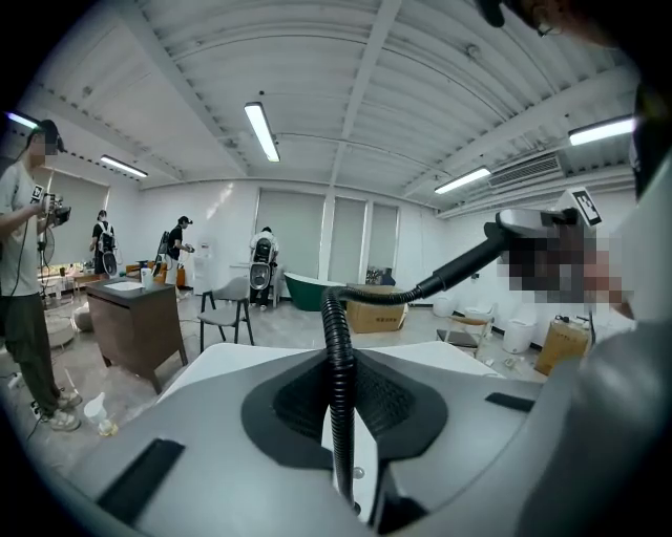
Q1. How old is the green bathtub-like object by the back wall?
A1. The photo can't show its age.

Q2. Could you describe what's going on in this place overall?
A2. This is a wide fisheye view of a bright, white-walled room with a ribbed ceiling and long strip lights. Several people are standing around the room, some wearing backpack-like gear, among furniture, cardboard boxes and a green tub. In the foreground, a black ribbed hose rises from a grey surface towards a device held by a hand on the right.

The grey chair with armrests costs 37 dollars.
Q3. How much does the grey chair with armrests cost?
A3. 37 dollars

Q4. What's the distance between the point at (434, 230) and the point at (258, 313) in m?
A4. About 4.76m

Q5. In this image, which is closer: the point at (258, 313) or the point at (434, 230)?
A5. The point at (258, 313)

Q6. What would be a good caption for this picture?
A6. People with backpack gear at work in a bright white room, seen through a fisheye lens.

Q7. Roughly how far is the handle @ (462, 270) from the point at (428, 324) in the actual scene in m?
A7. About 3.31m

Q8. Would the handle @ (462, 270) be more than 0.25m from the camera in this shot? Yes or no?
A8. No

